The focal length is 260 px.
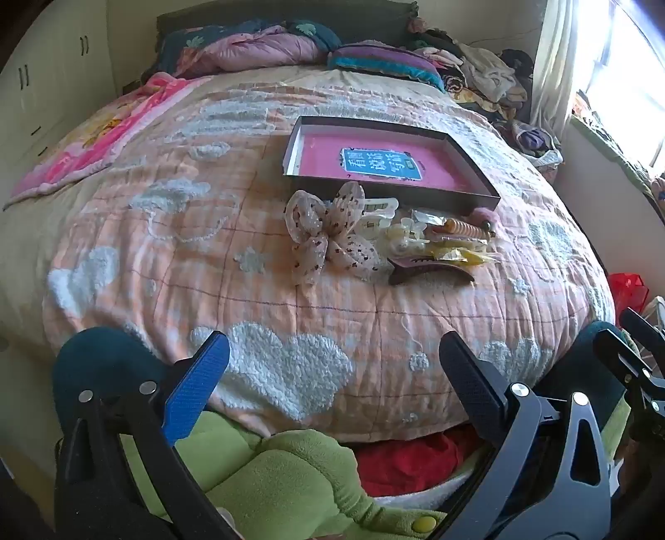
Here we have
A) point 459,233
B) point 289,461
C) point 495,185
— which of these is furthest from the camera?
point 495,185

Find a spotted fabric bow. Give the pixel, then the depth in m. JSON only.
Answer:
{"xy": [328, 237], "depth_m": 0.250}

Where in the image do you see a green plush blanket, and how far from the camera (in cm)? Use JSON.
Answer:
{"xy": [291, 477], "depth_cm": 11.9}

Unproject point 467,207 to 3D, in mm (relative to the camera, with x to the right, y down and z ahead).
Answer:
(187, -79, 312)

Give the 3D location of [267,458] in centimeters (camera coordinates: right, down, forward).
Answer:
(-4.3, 12.8, 13.0)

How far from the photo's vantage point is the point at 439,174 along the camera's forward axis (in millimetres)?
383

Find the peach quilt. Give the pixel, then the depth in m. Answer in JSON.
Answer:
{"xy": [249, 291], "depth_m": 0.233}

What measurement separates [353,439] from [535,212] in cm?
48.6

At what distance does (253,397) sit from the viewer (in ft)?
0.637

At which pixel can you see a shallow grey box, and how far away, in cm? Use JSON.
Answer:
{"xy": [469, 198], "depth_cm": 29.9}

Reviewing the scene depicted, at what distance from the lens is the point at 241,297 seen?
0.230 metres

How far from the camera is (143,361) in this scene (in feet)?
0.574

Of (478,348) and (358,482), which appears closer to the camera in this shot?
(358,482)

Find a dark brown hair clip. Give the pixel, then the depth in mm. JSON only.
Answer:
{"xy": [427, 270], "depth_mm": 247}

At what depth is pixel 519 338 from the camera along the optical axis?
0.229 meters

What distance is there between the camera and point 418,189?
0.948 ft

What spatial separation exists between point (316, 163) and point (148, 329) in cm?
31.7

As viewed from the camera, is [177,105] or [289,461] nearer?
[289,461]

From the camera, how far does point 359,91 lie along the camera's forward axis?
0.684m

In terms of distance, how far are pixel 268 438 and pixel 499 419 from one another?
199 mm

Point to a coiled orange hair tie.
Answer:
(463, 228)

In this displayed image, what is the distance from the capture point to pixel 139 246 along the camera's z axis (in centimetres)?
24.6

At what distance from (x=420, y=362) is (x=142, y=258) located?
318 mm
